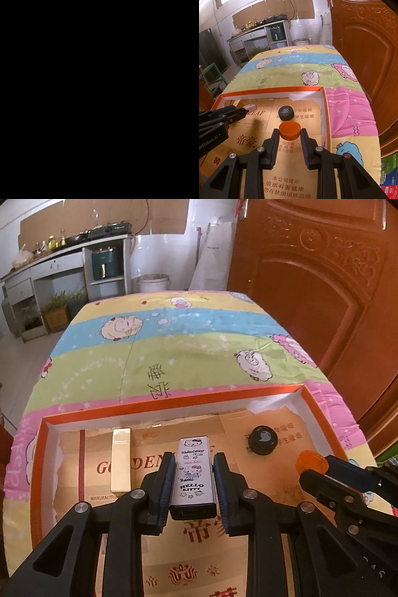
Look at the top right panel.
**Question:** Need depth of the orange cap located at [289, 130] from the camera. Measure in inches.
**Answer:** 4.7 in.

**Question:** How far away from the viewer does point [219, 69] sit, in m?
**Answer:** 1.793 m.

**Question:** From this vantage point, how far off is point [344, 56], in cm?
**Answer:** 67.0 cm.

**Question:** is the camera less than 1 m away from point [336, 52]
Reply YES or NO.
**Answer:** YES.

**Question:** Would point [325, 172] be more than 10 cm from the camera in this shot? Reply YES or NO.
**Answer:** NO.

